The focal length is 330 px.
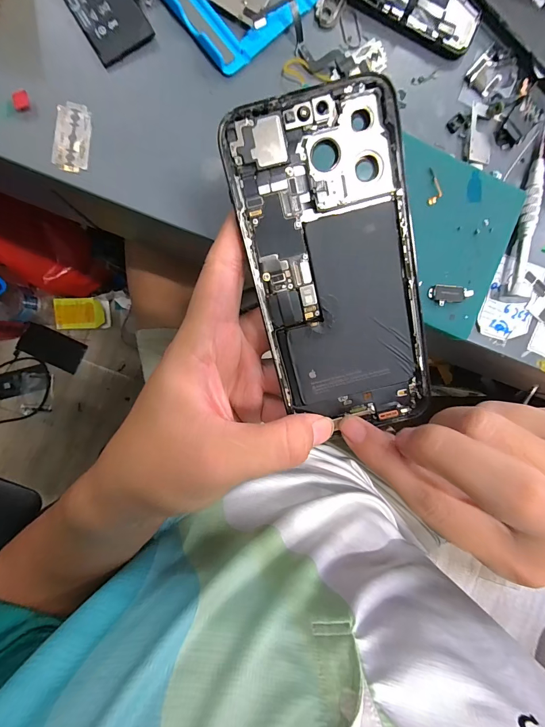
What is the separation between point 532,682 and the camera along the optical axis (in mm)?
228

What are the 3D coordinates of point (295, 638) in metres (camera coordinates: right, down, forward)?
(0.014, 0.170, 0.202)

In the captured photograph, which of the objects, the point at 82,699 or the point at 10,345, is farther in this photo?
the point at 10,345

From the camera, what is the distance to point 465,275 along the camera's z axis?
0.722 feet

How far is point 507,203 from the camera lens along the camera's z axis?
220 millimetres

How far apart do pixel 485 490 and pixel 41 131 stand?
12.19 inches

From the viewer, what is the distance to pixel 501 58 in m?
0.230

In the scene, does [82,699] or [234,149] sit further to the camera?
[82,699]

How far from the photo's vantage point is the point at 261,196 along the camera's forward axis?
147 millimetres

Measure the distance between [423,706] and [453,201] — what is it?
1.002 ft

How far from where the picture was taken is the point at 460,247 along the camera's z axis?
219 mm

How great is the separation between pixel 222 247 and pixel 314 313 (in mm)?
54

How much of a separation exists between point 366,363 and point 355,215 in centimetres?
7.2

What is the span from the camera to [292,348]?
168mm

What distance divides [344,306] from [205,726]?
0.687 ft

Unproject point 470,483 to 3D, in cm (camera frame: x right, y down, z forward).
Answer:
(7.1, 4.3, 11.8)

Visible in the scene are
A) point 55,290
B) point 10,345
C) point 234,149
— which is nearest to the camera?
point 234,149

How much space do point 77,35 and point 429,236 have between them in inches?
10.14

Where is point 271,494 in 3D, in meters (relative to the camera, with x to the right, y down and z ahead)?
(-0.001, 0.134, 0.337)

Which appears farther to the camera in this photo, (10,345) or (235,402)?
(10,345)

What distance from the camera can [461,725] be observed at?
7.27 inches

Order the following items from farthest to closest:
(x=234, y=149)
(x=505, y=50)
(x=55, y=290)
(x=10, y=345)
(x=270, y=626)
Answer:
(x=10, y=345) → (x=55, y=290) → (x=505, y=50) → (x=270, y=626) → (x=234, y=149)

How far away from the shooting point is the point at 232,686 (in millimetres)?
169
